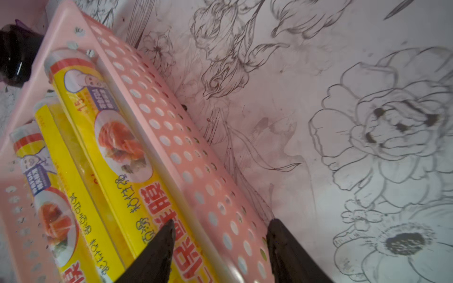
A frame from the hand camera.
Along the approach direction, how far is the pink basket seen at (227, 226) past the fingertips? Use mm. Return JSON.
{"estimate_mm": 6}

